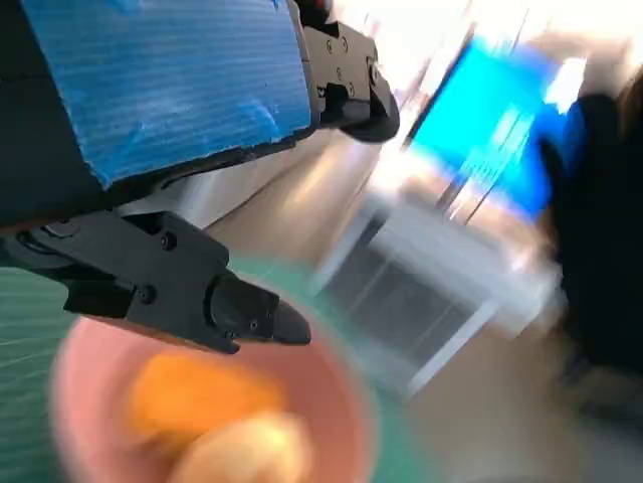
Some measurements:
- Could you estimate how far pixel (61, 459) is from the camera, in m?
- 0.242 m
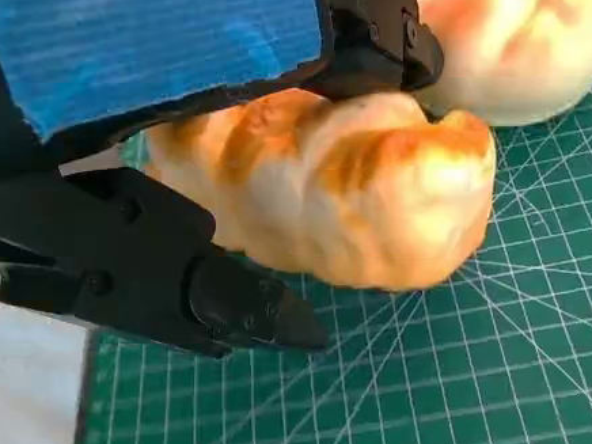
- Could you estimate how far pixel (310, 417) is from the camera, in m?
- 0.159 m
